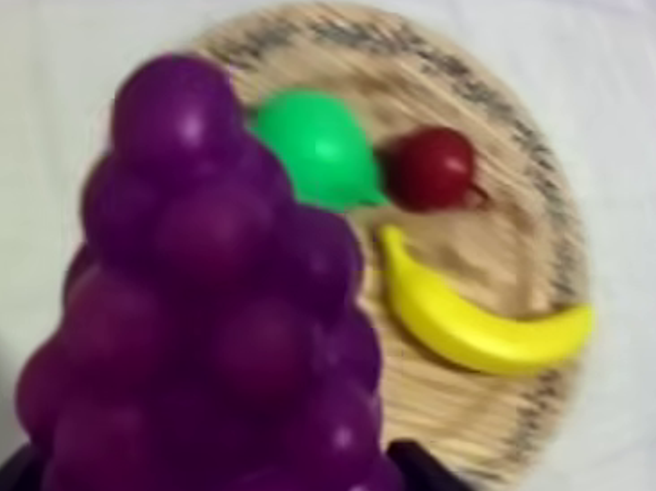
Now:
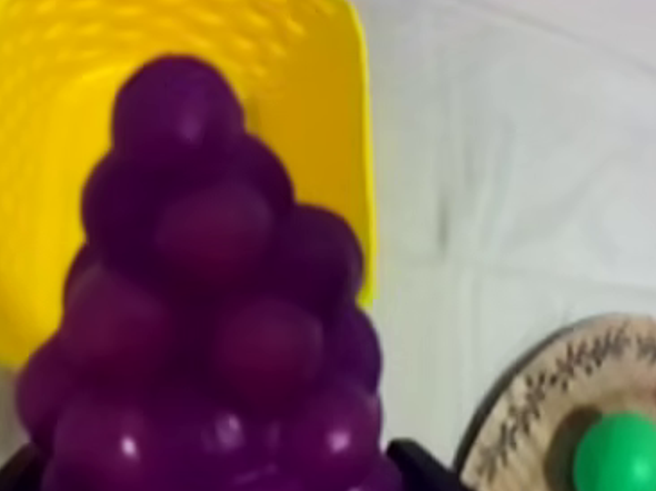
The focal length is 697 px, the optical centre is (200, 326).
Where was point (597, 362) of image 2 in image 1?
[263, 59]
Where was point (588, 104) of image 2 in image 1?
out of view
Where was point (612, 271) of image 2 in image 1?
out of view
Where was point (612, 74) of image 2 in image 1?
out of view
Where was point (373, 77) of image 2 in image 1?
out of view
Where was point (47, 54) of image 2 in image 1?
out of view
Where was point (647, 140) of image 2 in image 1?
out of view
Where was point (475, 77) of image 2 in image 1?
out of view
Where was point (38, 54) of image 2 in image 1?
out of view
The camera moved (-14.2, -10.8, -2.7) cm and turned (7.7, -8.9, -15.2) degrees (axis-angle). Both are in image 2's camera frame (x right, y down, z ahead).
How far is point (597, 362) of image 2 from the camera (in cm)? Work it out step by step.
Same point in image 1: (263, 59)
Lens distortion: too large to triangulate
Estimated depth ~ 42.0 cm
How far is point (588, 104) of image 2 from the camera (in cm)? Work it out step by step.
Same point in image 1: out of view, so can't triangulate
Estimated depth ~ 46.8 cm
